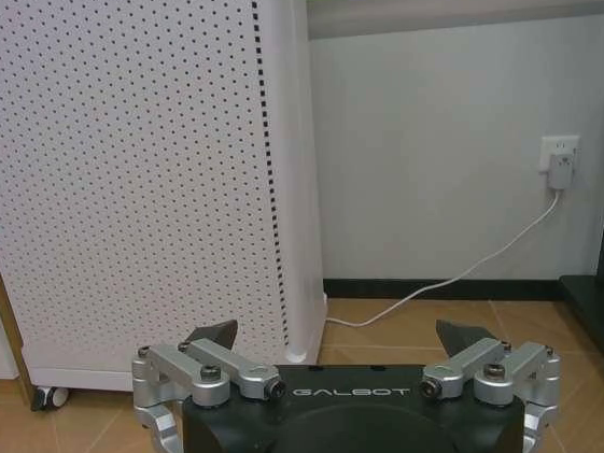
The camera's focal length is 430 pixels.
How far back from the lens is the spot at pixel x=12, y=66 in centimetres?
roughly 65.0 cm

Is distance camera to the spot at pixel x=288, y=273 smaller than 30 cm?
no

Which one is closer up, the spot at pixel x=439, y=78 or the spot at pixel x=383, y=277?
the spot at pixel x=439, y=78

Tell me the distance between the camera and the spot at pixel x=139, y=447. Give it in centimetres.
roughly 75.3 cm

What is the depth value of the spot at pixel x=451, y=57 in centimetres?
roughly 98.1 cm

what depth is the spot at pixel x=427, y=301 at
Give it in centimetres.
roughly 116.4 cm

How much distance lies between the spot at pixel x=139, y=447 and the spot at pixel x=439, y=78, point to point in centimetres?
roughly 99.7 cm

